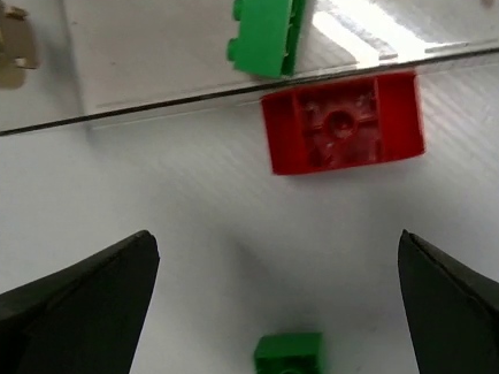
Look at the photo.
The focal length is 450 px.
If you ran np.flipud on the photo, which side would the red lego @ (358, 121) appear on, left or right? -> Right
If the camera rolled a full turn around its lens axis, which side of the image would the red lego @ (358, 121) be on, left or right? -> Right
